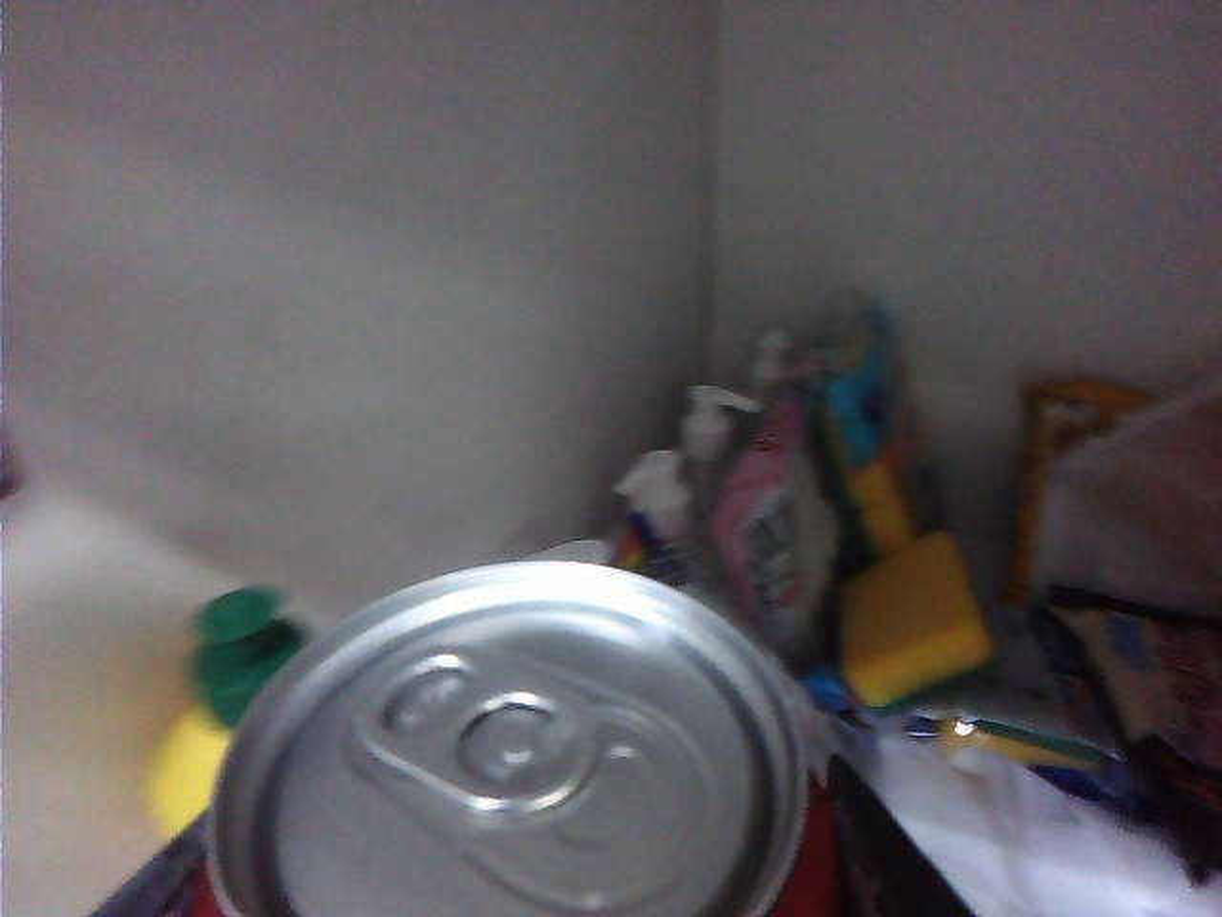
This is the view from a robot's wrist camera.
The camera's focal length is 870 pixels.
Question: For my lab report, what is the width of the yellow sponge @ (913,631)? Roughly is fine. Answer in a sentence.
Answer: I'd estimate 6 cm.

